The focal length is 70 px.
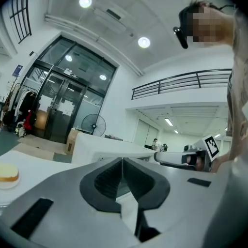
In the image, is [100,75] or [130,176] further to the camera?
[100,75]

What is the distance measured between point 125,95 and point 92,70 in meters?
1.928

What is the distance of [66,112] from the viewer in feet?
7.338

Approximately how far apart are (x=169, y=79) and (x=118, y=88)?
2291 millimetres

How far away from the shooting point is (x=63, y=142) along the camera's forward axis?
220.1 centimetres

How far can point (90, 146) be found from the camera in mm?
198

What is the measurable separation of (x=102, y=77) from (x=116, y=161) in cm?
376.6

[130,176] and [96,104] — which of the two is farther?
[96,104]

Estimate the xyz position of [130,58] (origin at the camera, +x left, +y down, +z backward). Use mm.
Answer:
(-384, -3488, -3145)

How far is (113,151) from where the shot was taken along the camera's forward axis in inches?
8.35

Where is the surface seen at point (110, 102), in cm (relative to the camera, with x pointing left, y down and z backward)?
(57.2, -91.5, -306.2)

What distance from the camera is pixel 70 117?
91.52 inches

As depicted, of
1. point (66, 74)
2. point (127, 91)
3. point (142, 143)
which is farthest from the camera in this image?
point (142, 143)

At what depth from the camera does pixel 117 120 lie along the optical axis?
3.325 metres

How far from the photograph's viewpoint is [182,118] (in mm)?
3127

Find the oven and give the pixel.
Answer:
(105, 148)

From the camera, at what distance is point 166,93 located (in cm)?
235.4

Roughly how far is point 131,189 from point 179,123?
4.897 metres
